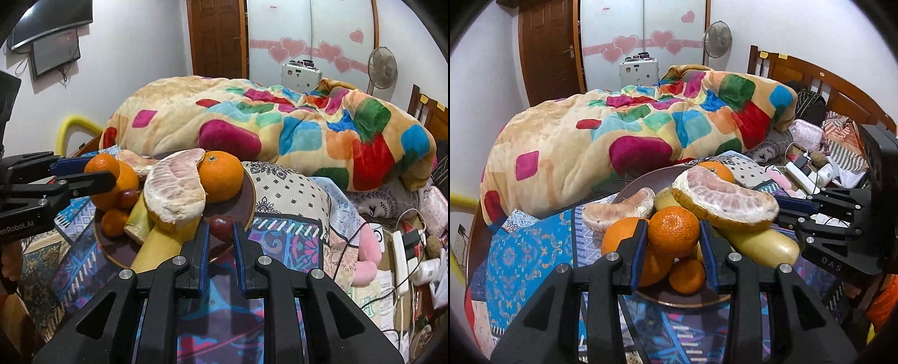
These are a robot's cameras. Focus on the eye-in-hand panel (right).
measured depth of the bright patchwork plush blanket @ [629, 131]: 40 cm.
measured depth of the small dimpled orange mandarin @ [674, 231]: 11 cm.
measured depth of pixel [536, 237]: 18 cm.
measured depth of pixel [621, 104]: 73 cm.
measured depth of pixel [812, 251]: 9 cm.
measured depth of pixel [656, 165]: 41 cm.
